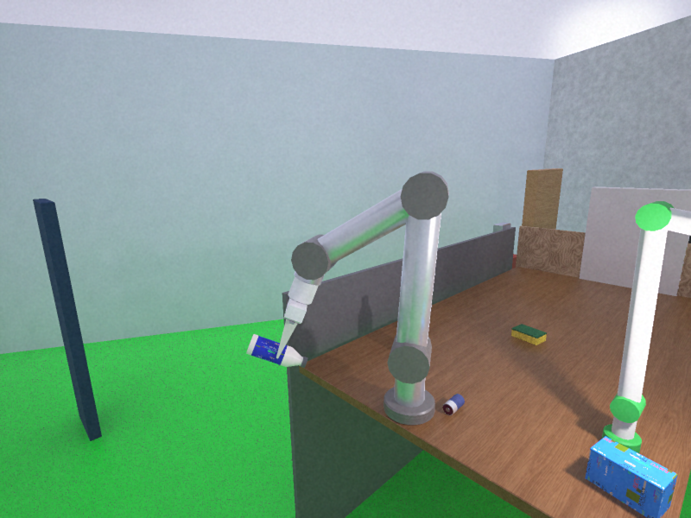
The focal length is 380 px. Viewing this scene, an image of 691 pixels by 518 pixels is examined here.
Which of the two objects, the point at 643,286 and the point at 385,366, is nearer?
the point at 643,286

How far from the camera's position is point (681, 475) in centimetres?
81.4

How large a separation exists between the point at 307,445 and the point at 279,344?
1.854ft

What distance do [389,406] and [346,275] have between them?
549mm

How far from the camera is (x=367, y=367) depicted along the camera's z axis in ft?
4.139

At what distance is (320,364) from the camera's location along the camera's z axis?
4.208ft

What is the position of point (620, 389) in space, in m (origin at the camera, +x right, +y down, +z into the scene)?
(0.619, 0.295, 0.864)

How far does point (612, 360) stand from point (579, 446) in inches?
20.55

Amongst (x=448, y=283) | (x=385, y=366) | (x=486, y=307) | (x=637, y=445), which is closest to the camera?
(x=637, y=445)

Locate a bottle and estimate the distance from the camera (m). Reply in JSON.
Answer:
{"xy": [271, 351], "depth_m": 1.079}

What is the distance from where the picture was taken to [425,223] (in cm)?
87.3

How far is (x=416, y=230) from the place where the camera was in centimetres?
88.3

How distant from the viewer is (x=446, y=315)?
1671 mm

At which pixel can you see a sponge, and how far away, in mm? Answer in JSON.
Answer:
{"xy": [529, 334], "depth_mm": 1404}

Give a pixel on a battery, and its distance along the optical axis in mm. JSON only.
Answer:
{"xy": [453, 404], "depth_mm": 1013}

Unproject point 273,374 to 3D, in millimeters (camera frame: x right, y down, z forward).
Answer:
(-530, 848, 2821)

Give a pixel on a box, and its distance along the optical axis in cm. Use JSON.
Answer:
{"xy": [630, 477], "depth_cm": 73.2}

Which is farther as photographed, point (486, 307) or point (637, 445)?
point (486, 307)

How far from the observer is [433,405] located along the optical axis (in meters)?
1.006

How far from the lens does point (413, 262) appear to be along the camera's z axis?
35.58 inches

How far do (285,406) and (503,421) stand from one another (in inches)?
68.49
